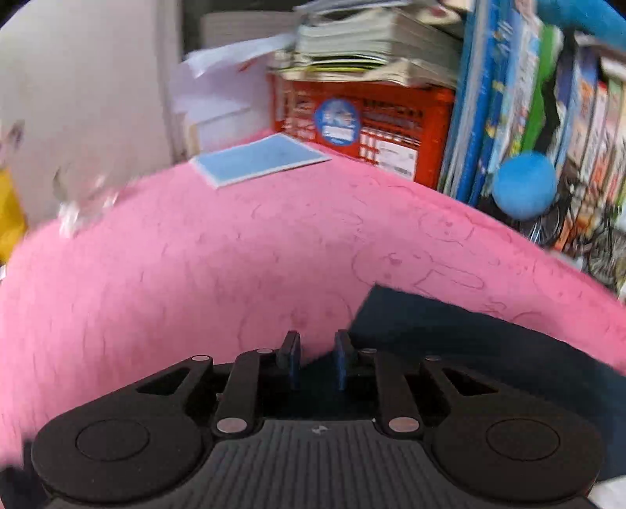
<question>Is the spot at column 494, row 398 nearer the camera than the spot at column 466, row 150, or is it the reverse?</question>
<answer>spot at column 494, row 398</answer>
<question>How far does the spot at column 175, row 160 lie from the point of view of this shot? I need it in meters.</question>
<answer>0.486</answer>
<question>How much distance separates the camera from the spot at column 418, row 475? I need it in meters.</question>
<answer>0.042</answer>
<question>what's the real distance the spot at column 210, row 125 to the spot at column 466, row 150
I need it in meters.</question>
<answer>0.466</answer>
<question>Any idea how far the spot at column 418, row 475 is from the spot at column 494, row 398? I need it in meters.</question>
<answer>0.033</answer>
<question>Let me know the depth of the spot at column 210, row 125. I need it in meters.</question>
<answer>0.506</answer>
